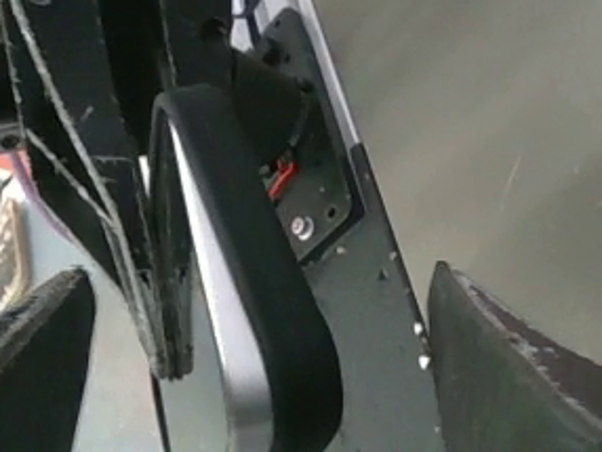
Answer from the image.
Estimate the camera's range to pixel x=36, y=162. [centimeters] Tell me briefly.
23.6cm from the camera.
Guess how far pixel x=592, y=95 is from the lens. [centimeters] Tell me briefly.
Close to 35.4cm.
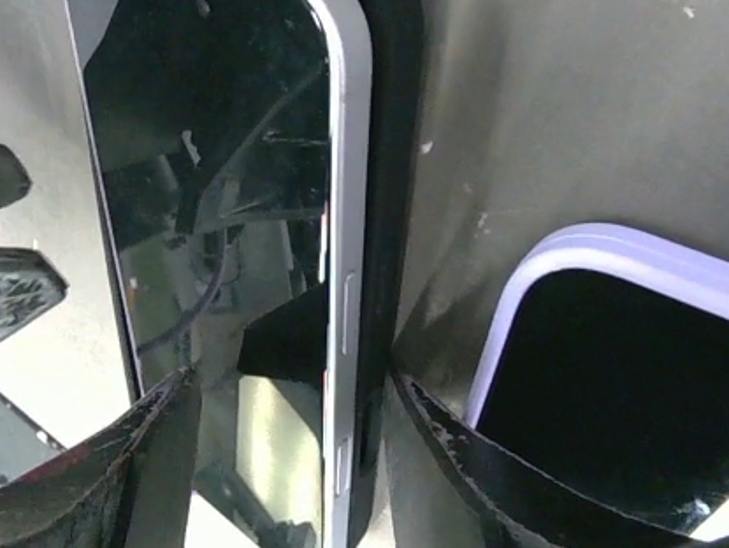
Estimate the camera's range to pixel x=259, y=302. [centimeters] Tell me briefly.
13.7cm from the camera.
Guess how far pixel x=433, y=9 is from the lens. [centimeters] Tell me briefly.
Close to 10.9cm.
